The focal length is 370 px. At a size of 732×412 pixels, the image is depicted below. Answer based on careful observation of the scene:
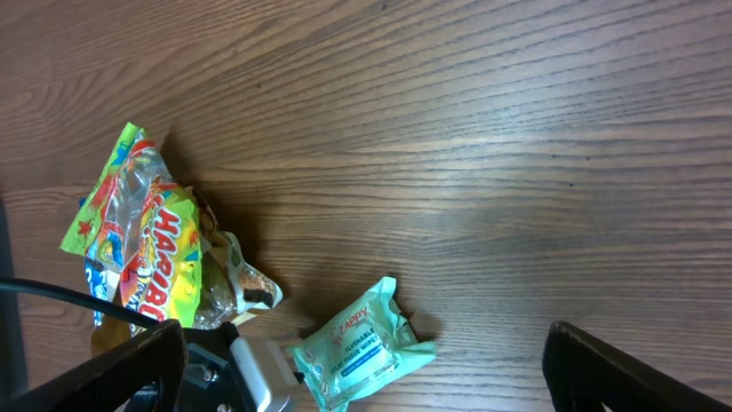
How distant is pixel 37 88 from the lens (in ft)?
1.506

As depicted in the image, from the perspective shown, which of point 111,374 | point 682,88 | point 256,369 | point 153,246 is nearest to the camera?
point 111,374

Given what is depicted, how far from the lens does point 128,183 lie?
321 mm

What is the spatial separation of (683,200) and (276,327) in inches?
13.12

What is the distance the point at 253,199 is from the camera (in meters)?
0.350

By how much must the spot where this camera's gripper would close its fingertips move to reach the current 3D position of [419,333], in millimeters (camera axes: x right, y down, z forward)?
(46, 71, 207)

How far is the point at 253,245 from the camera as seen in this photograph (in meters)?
0.357

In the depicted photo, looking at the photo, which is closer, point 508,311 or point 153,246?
point 508,311

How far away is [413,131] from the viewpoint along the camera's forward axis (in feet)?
0.930

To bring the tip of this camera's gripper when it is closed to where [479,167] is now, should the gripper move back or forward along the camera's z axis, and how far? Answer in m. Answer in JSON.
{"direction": "forward", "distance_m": 0.173}

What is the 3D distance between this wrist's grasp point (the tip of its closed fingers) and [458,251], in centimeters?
20.0

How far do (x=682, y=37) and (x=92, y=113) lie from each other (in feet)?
1.778

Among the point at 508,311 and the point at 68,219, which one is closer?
the point at 508,311

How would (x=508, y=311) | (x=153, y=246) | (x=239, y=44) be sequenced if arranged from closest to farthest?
(x=508, y=311) < (x=153, y=246) < (x=239, y=44)

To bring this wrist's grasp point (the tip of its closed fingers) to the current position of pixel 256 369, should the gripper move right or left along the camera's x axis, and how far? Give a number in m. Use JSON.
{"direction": "left", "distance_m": 0.053}

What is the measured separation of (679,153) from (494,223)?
4.56 inches

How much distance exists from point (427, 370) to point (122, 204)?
11.90 inches

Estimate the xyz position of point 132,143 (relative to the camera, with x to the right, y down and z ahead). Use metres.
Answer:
(-0.211, -0.055, 0.337)

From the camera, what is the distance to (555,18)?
0.239 metres

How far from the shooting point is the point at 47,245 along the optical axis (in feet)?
1.610

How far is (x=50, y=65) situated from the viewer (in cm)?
44.3

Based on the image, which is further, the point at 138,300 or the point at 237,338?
the point at 138,300

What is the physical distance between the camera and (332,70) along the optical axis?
0.994 feet

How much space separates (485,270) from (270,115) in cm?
22.3

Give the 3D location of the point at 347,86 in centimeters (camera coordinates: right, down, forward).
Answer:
(-1.2, -9.5, 30.0)

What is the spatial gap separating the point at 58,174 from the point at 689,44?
0.628m

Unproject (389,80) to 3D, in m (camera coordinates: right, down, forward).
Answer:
(0.021, -0.095, 0.286)
